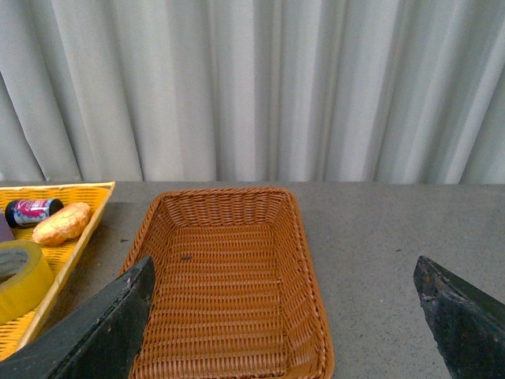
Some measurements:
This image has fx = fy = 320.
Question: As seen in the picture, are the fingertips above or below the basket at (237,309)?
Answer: above

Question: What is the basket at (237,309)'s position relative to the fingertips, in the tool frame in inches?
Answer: left 1.1 in, then down 10.3 in, then forward 7.8 in

